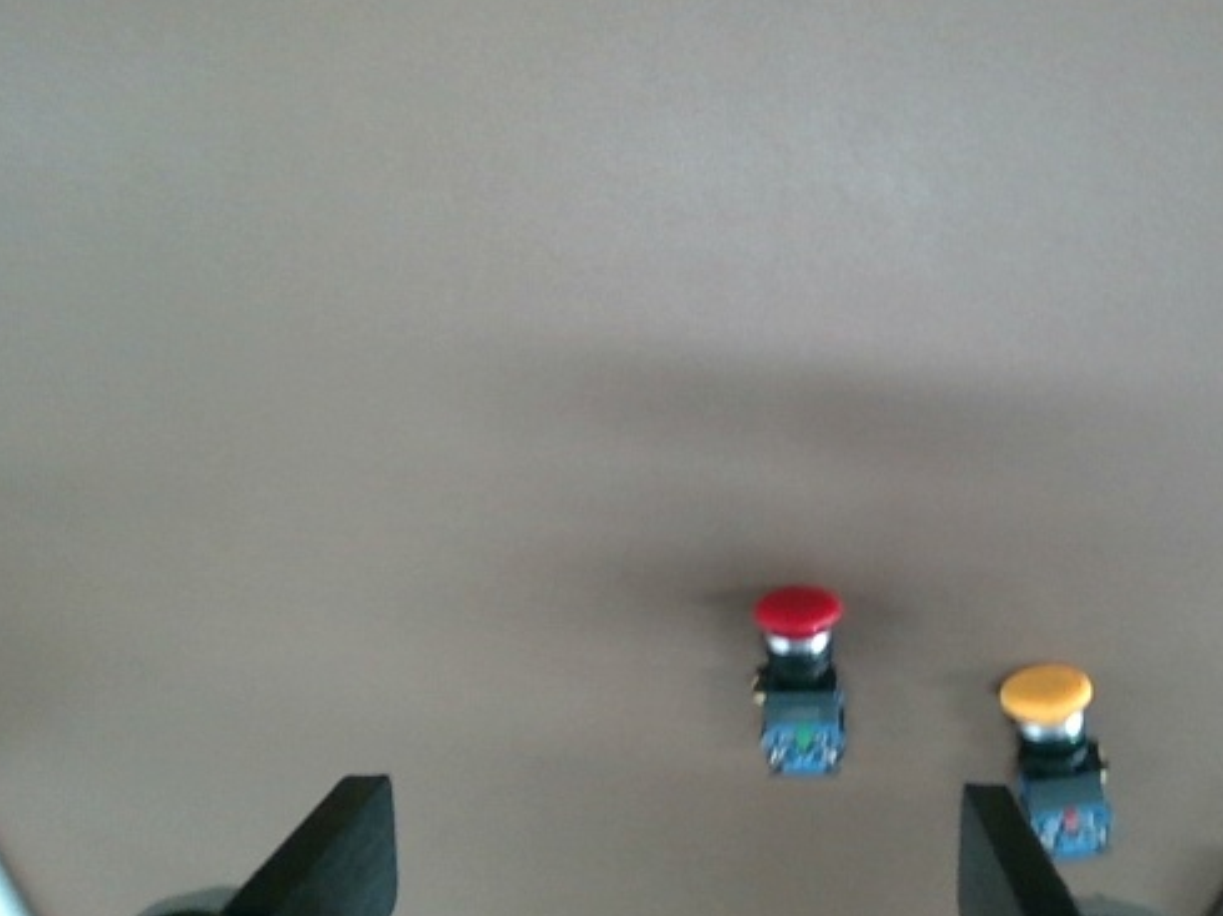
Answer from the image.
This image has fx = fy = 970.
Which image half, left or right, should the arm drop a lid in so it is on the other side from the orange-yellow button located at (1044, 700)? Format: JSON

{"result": "left"}

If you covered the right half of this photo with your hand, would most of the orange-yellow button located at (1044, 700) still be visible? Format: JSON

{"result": "no"}

